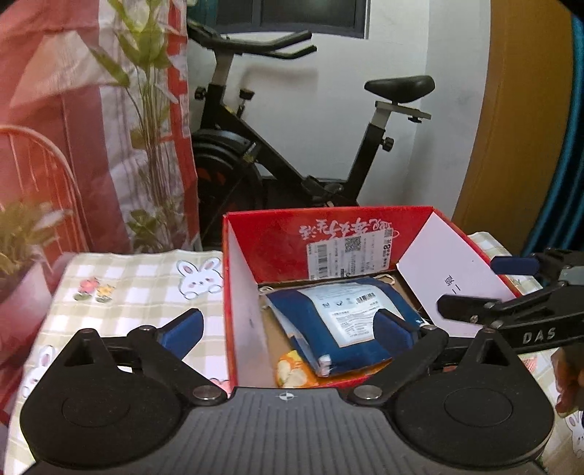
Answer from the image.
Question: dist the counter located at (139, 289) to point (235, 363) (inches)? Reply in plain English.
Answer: The distance separating the counter located at (139, 289) and point (235, 363) is roughly 11.4 inches.

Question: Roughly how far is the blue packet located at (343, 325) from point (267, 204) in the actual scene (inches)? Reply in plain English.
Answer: In the real scene, the blue packet located at (343, 325) and point (267, 204) are separated by 35.8 inches, point to point.

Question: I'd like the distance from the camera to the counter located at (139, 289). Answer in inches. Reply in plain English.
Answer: The counter located at (139, 289) appears at a camera distance of 15.0 inches.

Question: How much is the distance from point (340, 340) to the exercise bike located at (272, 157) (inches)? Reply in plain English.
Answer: The segment joining point (340, 340) and the exercise bike located at (272, 157) has a length of 33.1 inches.

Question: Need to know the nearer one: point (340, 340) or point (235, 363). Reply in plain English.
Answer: For point (340, 340) versus point (235, 363), closer to the camera is point (235, 363).

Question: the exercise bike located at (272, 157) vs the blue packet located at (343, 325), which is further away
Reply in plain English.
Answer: Comparing how far the exercise bike located at (272, 157) and the blue packet located at (343, 325) are from the camera, the farther is the exercise bike.

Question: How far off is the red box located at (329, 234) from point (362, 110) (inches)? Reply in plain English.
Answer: The vector from point (362, 110) to the red box located at (329, 234) has a length of 37.8 inches.

